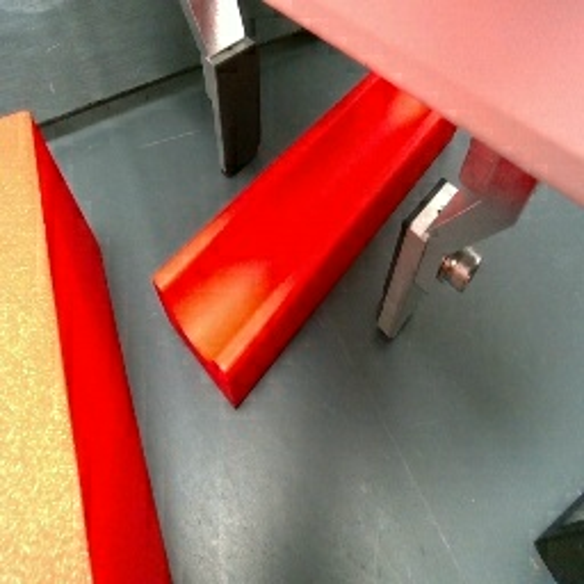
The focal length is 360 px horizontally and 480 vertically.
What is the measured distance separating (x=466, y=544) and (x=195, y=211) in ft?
0.448

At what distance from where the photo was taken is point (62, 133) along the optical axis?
181mm

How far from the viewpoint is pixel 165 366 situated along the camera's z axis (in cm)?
12.8

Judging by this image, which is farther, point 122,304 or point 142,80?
point 142,80

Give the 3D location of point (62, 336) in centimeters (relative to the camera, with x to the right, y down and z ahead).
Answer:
(-5.0, 0.7, 7.9)

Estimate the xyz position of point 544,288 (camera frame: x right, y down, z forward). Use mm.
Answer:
(104, -2, 142)

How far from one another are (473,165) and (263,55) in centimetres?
15.9

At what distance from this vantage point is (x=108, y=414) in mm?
93

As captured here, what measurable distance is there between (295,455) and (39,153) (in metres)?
0.105

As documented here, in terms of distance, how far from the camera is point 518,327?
134mm

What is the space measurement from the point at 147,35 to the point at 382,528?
7.77 inches

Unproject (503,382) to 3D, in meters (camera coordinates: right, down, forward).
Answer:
(0.077, 0.023, 0.125)

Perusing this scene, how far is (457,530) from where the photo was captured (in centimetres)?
10.6

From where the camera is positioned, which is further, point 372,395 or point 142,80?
point 142,80

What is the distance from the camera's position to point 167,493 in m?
0.110

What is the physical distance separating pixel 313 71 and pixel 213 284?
0.134 meters

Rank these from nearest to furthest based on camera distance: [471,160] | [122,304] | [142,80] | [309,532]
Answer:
1. [471,160]
2. [309,532]
3. [122,304]
4. [142,80]

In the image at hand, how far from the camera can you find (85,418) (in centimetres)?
7.7

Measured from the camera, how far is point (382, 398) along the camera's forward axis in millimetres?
123

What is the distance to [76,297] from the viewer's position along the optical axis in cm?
9.8

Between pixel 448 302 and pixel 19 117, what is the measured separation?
0.508ft

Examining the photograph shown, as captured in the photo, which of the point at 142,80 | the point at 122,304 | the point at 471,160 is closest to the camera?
the point at 471,160

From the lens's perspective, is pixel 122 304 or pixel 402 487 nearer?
pixel 402 487
